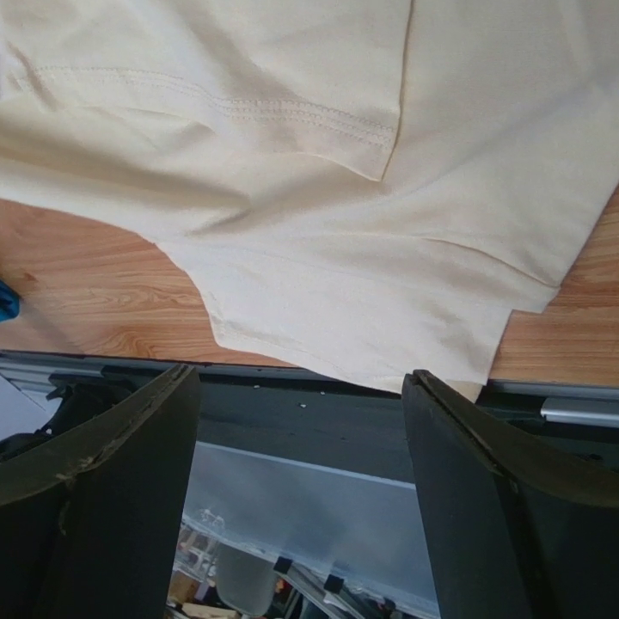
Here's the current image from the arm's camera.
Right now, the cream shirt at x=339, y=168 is 0.126 m from the gripper tips.
